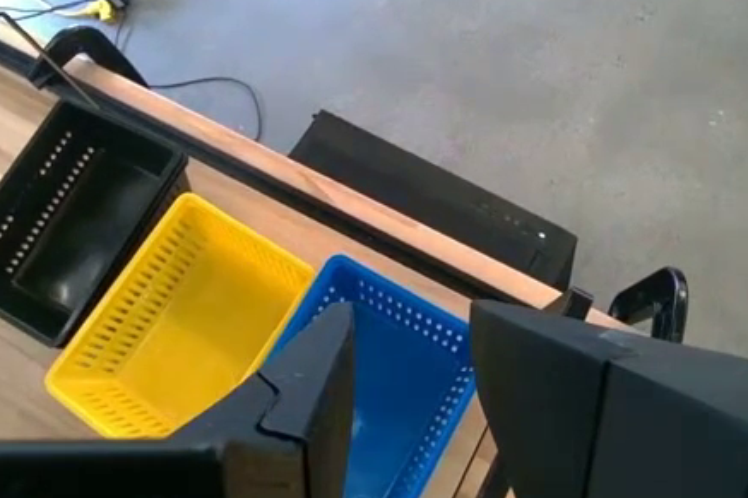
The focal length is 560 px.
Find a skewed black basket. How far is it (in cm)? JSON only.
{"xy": [88, 190], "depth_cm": 45.3}
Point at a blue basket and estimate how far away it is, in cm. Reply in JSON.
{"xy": [415, 380], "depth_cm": 39.3}
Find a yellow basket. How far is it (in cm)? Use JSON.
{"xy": [175, 337], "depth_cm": 42.1}
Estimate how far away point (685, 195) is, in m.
1.404
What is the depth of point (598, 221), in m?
1.402
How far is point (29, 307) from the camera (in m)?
0.403
